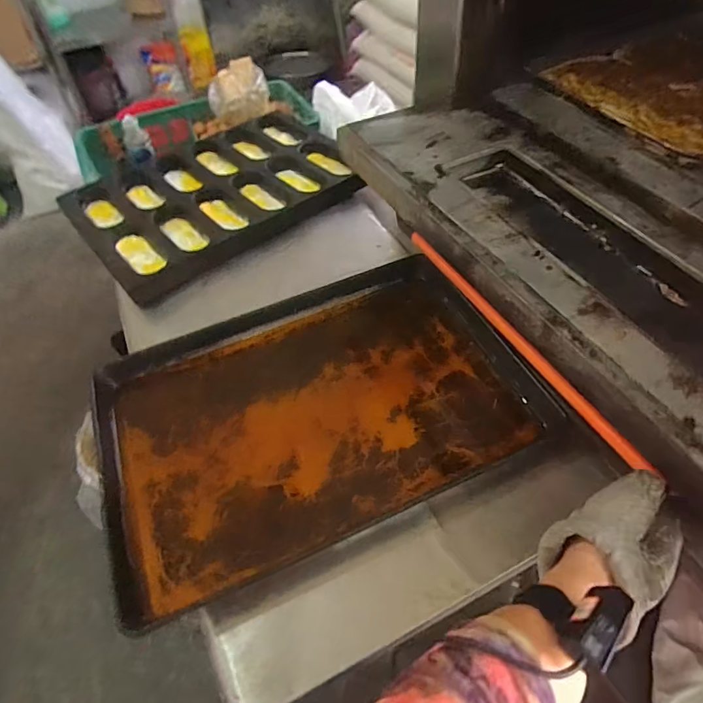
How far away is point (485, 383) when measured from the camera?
0.725 meters

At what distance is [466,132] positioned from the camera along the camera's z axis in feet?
2.692

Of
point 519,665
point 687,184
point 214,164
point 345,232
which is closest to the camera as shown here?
point 519,665

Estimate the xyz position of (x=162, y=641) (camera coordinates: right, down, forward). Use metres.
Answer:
(-0.453, 0.696, 1.122)

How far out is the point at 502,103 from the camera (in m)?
0.905

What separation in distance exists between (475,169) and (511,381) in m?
0.364

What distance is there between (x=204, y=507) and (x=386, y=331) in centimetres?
40.5

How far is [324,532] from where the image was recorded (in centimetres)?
60.3

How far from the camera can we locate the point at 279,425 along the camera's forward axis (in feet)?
2.287

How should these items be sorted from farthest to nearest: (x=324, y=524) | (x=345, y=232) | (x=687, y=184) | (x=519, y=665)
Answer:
(x=345, y=232) > (x=687, y=184) > (x=324, y=524) > (x=519, y=665)

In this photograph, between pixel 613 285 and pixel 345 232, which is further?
pixel 345 232

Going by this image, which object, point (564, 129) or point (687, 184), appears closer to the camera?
point (687, 184)

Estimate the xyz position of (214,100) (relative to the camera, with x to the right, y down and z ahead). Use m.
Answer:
(-0.412, -0.755, 1.411)

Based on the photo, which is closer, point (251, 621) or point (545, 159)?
point (251, 621)

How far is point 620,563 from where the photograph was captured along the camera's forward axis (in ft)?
1.385

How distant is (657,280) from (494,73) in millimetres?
516

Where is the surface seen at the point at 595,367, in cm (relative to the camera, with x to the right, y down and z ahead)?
(25.8, 1.7, 49.5)

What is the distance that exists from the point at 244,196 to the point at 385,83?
5.330ft

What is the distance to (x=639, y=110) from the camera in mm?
802

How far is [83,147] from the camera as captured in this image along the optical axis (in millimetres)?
1340

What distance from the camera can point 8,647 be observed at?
121.3 cm

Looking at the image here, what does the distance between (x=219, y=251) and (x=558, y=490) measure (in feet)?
2.468

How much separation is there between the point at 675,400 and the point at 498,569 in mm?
275
